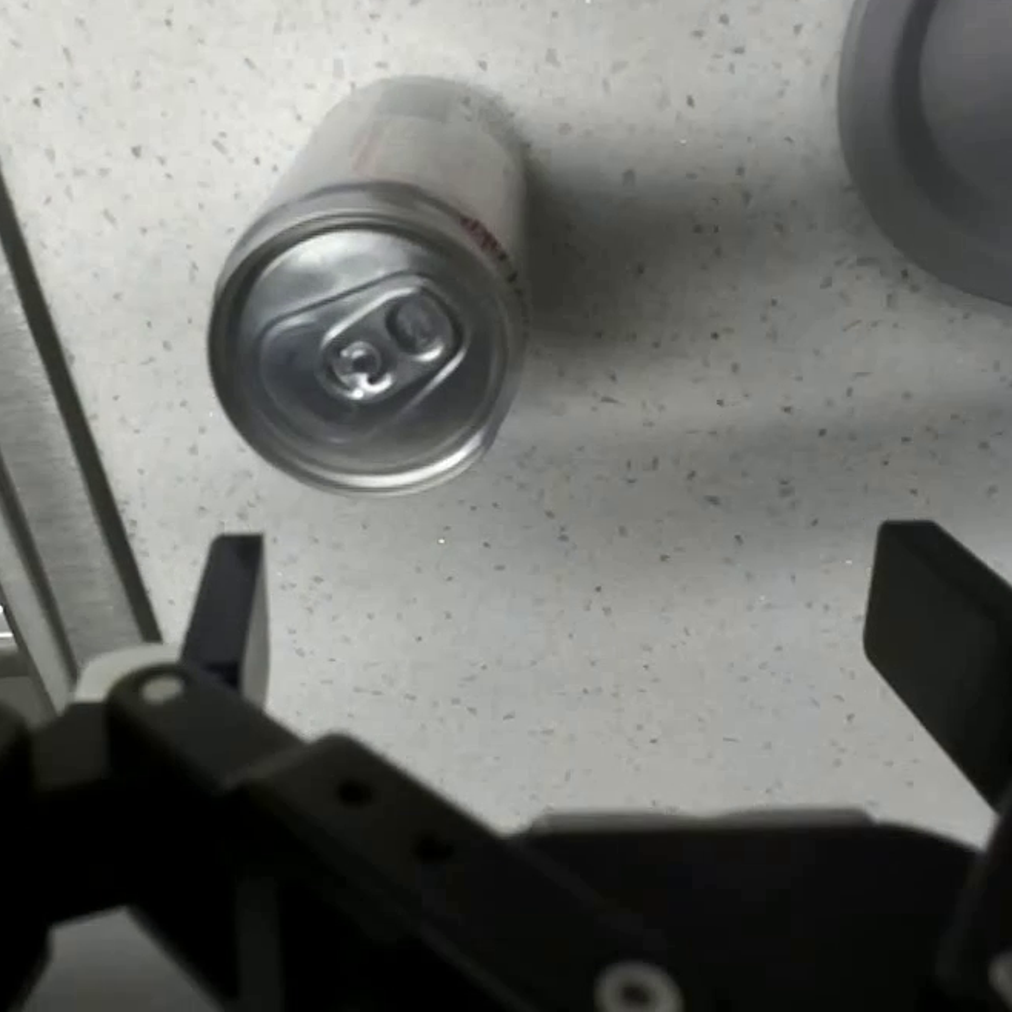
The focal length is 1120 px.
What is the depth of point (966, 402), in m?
0.292
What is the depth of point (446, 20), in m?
0.262
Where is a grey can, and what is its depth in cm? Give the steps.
Position in the image: (371, 302)
Edges: (217, 286), (519, 286)
Apparent size = 519 - 217 = 302 px
Physical size ≈ 5.0 cm
Distance = focal length × physical size / apparent size = 1120 × 5.0 / 302 = 18.5 cm
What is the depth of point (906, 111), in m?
0.249
